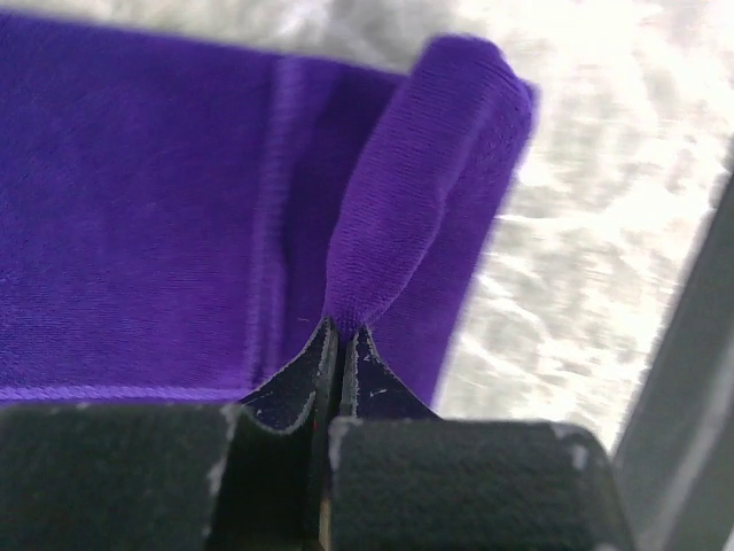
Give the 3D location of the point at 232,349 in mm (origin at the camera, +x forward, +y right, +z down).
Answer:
(193, -57, 31)

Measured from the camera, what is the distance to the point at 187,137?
16.5 centimetres

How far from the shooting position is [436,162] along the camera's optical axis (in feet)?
0.483

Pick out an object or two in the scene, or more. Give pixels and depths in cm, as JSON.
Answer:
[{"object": "purple towel", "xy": [139, 207], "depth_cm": 16.8}]

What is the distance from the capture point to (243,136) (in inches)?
6.58

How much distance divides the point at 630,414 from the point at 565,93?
0.617 feet

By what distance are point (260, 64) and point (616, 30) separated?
149 millimetres

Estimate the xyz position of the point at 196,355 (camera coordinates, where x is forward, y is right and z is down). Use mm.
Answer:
(191, -72, 33)

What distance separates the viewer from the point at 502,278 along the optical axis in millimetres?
215

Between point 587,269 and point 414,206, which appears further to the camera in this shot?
point 587,269

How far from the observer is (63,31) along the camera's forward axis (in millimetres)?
148

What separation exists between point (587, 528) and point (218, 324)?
0.178 metres

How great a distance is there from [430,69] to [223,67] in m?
0.074

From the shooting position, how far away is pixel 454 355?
22.3cm

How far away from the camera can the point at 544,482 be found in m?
0.031

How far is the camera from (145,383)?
0.189m

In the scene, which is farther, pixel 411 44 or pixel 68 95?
pixel 411 44

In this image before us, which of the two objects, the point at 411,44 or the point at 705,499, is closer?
the point at 411,44
